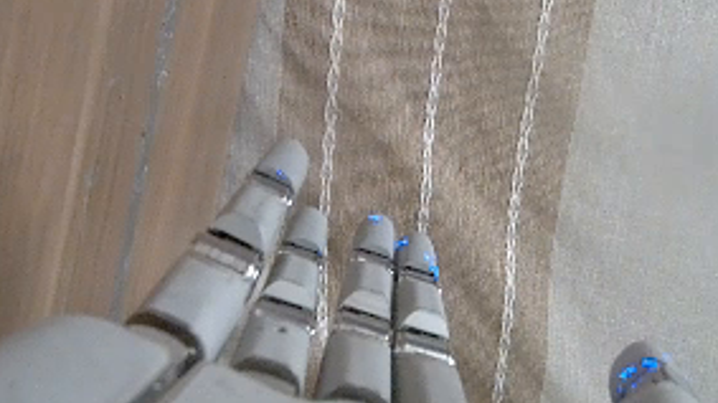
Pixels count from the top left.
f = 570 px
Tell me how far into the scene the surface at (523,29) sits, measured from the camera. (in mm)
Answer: approximately 590 millimetres
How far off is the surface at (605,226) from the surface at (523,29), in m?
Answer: approximately 0.216 metres
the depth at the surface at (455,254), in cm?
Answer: approximately 60.5 centimetres
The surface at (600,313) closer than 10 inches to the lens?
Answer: no
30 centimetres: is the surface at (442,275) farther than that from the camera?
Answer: yes
